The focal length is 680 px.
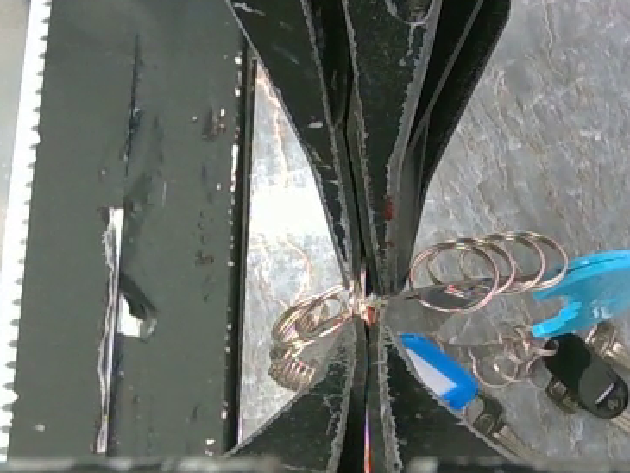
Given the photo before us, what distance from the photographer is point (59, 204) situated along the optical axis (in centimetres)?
37.8

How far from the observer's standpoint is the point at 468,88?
6.38 inches

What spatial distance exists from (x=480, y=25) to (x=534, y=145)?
19.9cm

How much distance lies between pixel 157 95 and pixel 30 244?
0.345 feet

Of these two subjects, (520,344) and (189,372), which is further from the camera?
(189,372)

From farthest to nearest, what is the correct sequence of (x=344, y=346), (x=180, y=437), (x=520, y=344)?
(x=180, y=437)
(x=520, y=344)
(x=344, y=346)

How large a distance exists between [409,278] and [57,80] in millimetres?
298

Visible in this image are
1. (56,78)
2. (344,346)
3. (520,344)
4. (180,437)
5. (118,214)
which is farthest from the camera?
(56,78)

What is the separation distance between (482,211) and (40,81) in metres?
0.259

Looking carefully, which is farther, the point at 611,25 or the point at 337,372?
the point at 611,25

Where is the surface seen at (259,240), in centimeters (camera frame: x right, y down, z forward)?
(-2.8, 0.2, 35.7)

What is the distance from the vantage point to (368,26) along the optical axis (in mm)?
113

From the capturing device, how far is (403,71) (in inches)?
4.62

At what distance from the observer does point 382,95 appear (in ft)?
0.403

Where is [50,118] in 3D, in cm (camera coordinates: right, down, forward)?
(-14.6, -6.6, 39.1)

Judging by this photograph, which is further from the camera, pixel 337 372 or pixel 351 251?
pixel 351 251

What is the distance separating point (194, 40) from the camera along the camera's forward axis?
38.7 cm

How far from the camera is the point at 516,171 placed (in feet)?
1.111

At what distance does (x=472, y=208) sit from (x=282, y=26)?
0.236 meters

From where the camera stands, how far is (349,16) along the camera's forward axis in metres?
0.113

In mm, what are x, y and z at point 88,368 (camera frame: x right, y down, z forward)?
(-114, 67, 354)

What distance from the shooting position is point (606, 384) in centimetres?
30.2

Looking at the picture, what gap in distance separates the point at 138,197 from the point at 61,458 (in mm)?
138
